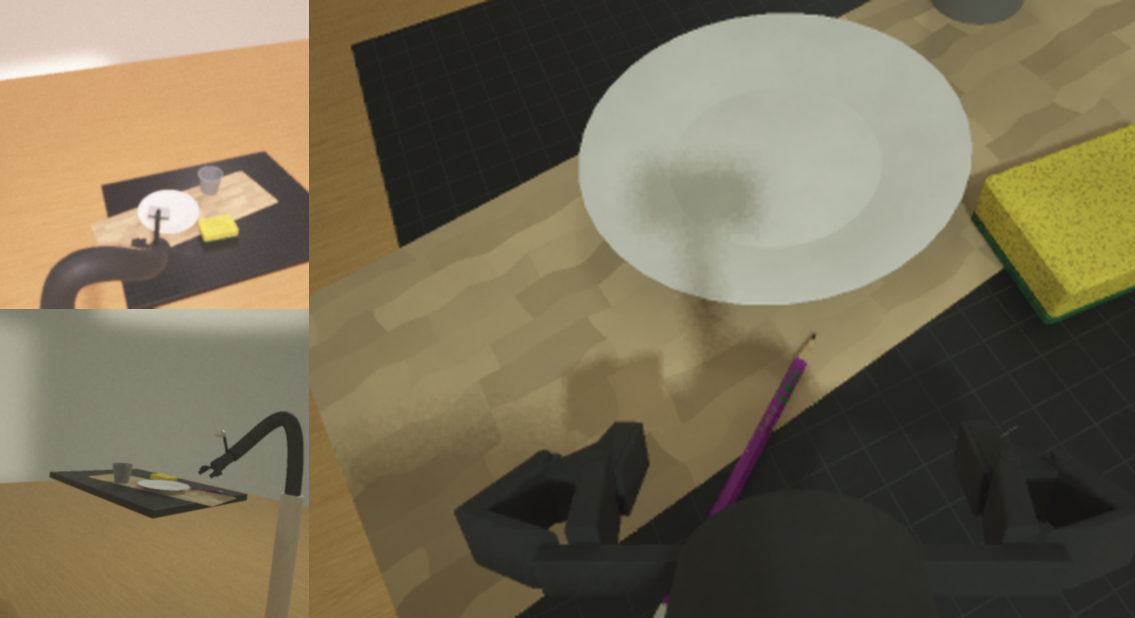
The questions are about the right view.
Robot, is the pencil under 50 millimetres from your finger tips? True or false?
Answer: False
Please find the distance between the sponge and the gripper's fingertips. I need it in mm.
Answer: Approx. 190 millimetres
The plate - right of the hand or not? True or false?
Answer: False
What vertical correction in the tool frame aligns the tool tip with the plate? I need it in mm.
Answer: 62 millimetres up
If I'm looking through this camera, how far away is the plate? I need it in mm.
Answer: Approx. 302 millimetres
